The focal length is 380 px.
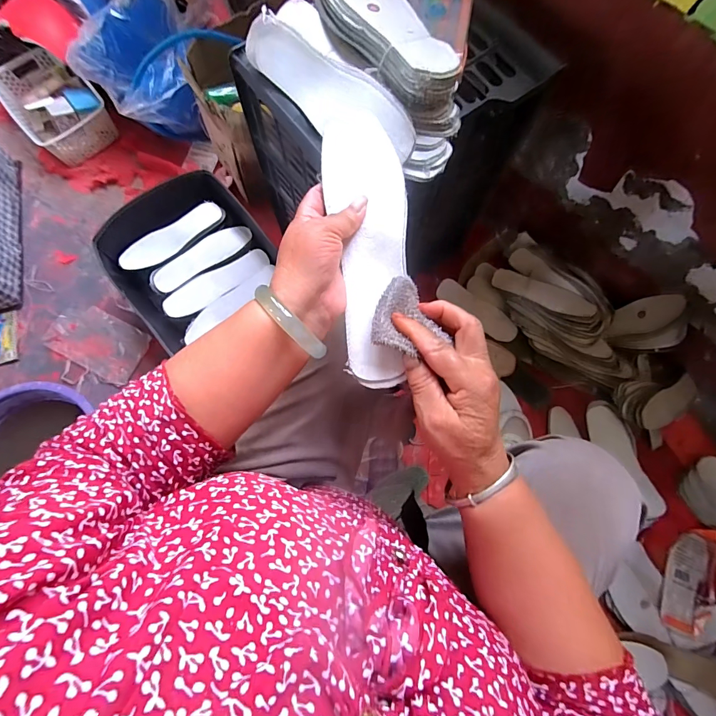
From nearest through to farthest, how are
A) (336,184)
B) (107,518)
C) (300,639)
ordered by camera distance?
(300,639) → (107,518) → (336,184)

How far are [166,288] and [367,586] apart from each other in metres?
0.728

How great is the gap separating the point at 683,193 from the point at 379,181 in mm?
588

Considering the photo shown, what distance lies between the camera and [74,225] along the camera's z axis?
943 millimetres

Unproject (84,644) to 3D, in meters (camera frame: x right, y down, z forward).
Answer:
(-0.108, 0.113, 0.150)

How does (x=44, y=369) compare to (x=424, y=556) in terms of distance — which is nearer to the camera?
(x=424, y=556)

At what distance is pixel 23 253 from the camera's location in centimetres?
89.5

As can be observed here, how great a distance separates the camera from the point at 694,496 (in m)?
0.796

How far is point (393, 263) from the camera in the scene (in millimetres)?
305

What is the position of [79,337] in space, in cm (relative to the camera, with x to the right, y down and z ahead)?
(-64.1, -4.9, 84.7)

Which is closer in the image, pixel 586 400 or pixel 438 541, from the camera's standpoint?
pixel 438 541

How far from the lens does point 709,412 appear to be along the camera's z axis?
0.837m

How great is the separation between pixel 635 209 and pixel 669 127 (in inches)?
5.90

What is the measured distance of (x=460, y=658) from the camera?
0.739 ft

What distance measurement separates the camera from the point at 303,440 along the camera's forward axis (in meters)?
0.399

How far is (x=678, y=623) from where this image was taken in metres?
0.731

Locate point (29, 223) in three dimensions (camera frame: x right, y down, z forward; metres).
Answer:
(-0.845, -0.347, 0.935)

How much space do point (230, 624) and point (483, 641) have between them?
163mm

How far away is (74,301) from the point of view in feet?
2.852

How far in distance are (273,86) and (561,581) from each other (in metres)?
0.574

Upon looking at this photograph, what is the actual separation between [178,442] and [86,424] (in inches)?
2.81

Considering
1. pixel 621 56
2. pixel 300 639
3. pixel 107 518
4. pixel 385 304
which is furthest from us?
pixel 621 56

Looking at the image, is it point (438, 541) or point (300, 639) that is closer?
point (300, 639)
